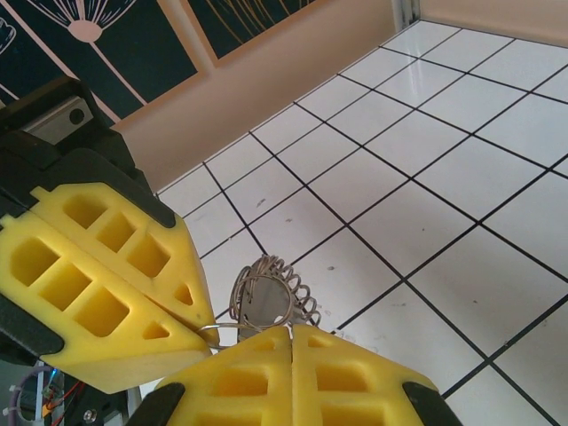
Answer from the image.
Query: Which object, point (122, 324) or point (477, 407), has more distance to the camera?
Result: point (477, 407)
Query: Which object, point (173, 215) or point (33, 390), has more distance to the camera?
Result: point (33, 390)
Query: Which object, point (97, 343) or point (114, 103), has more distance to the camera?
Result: point (114, 103)
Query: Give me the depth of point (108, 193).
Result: about 4.1 inches
